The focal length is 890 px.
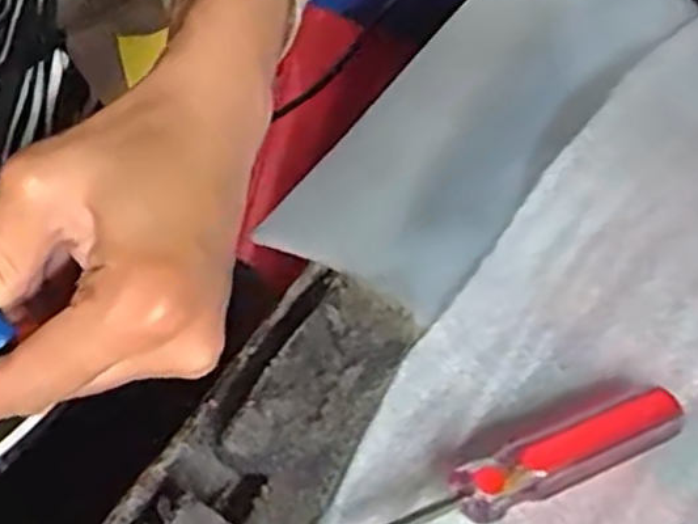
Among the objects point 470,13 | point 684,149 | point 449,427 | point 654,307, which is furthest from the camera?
point 470,13

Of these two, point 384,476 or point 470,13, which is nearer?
point 384,476

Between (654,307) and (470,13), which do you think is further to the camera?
(470,13)

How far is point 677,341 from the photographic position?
340 millimetres

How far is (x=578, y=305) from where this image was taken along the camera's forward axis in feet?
1.133

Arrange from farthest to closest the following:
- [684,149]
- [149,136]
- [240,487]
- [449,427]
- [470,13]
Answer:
[470,13]
[684,149]
[449,427]
[240,487]
[149,136]

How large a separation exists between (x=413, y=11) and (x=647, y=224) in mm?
285

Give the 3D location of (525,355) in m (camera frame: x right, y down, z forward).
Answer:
(0.058, 0.032, 0.331)

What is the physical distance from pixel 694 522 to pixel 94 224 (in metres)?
0.211

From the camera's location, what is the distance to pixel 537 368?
0.330m

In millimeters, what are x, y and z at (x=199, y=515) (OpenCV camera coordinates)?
(-44, 73, 255)

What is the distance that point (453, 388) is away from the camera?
31.9 cm

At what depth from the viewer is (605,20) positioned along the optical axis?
1.455ft

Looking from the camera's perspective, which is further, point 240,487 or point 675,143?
point 675,143

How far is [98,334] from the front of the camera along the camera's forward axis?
223 mm

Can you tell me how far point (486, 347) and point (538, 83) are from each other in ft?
0.449

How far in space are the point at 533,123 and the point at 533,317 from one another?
9.2cm

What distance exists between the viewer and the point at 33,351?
226mm

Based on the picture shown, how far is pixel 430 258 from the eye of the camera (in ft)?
1.125

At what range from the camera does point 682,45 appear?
0.435m

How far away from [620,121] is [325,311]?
15.8cm

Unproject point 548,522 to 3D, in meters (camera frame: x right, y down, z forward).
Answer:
(0.059, 0.081, 0.302)

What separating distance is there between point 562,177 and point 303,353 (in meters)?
0.133
